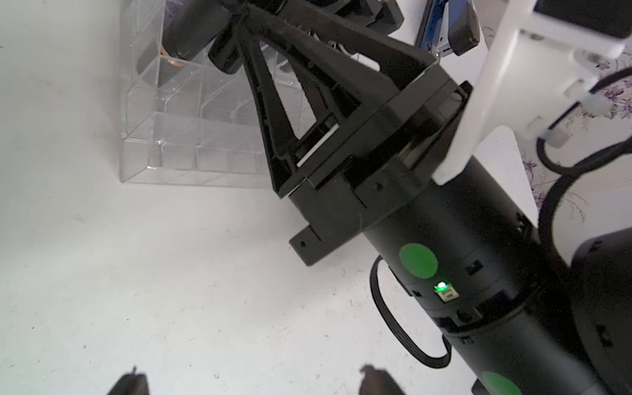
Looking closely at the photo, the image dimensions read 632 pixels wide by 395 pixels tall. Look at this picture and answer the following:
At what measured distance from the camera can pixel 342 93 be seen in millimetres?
152

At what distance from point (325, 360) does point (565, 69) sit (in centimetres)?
23.2

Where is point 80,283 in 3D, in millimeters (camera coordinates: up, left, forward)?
(-39, 116, 190)

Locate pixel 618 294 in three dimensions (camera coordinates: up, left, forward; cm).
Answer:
(-2.6, -8.8, 13.8)

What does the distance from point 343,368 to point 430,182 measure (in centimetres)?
19.9

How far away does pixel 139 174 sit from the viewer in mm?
213

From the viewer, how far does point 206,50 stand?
0.193 metres

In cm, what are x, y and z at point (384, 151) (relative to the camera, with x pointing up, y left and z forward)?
(1.6, -2.3, 14.9)

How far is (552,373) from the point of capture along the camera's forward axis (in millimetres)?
160

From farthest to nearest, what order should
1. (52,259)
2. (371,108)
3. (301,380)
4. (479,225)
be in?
(301,380), (52,259), (479,225), (371,108)

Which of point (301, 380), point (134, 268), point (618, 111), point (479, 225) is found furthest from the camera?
point (618, 111)

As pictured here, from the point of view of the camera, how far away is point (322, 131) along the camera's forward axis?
158 mm

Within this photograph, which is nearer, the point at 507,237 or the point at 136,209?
the point at 507,237

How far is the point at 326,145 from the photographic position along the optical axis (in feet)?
0.486

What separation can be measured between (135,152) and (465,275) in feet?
0.552

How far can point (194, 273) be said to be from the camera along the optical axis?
0.236 meters

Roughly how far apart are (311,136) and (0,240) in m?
0.145

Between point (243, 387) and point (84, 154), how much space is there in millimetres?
156

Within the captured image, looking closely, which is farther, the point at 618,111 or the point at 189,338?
the point at 618,111

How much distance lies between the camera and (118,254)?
0.205m

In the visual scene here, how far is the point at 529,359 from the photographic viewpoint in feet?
0.528

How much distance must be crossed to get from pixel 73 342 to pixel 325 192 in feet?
0.455

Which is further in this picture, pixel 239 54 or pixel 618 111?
pixel 618 111
